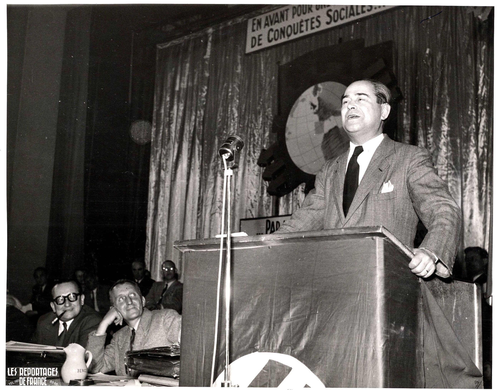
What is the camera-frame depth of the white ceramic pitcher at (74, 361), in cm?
246.7
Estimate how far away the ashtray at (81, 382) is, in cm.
237.7
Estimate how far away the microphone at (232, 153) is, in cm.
185.4
